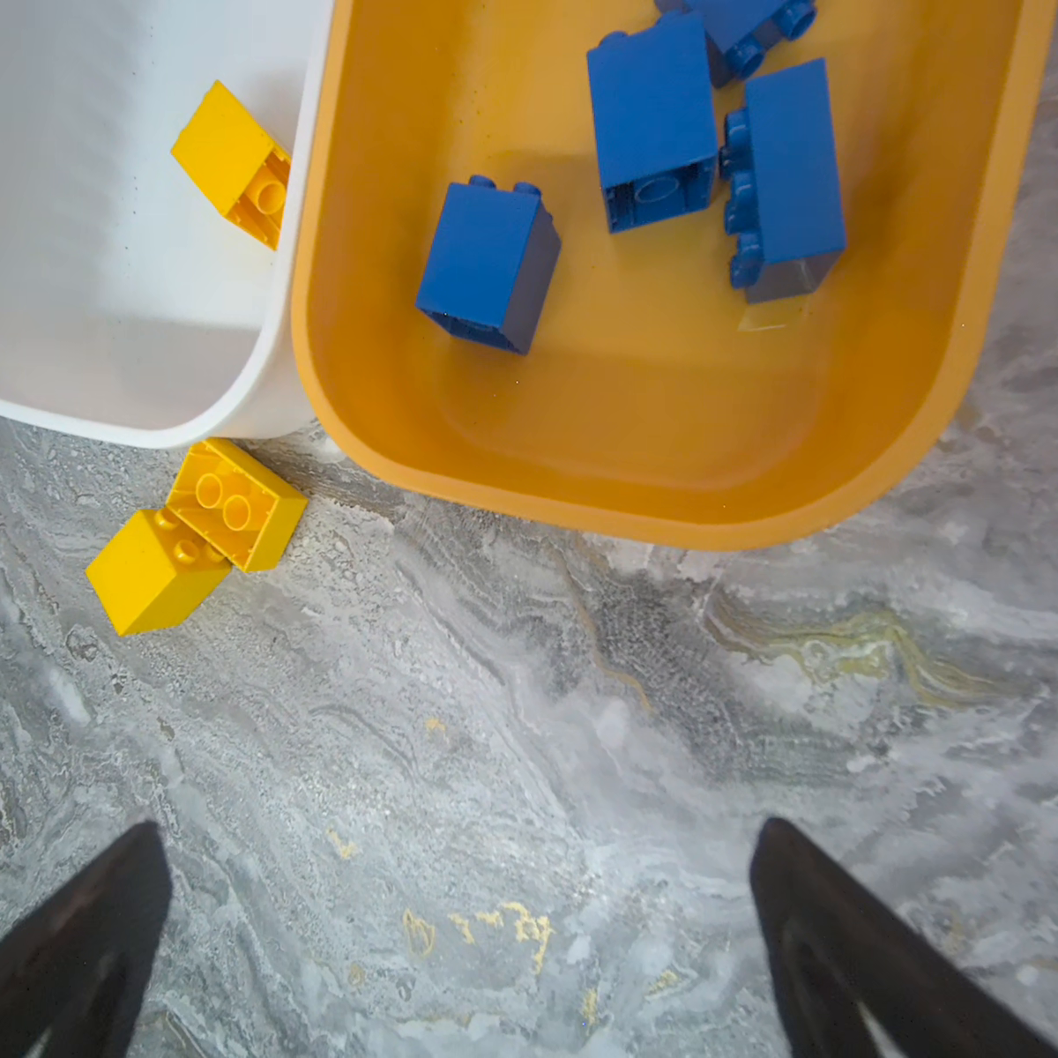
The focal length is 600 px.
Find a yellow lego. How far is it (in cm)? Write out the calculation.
Location: (234, 163)
Edge pixels: (209, 198), (274, 140)
Size in the image = sqrt((274 - 209)**2 + (198 - 140)**2) = 87 px
Actual size ~ 3.2 cm
Distance from the camera = focal length * actual size / size in the image = 600 * 3.2 / 87 = 22.1 cm
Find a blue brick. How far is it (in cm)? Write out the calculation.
Location: (652, 93)
Edge pixels: (595, 128), (713, 115)
Size in the image = sqrt((713 - 595)**2 + (128 - 115)**2) = 119 px
Actual size ~ 3.2 cm
Distance from the camera = focal length * actual size / size in the image = 600 * 3.2 / 119 = 16.1 cm
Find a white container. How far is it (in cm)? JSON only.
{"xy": [111, 299], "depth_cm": 28.0}
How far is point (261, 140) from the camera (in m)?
0.215
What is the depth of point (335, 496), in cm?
24.2
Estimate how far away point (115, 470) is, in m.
0.284
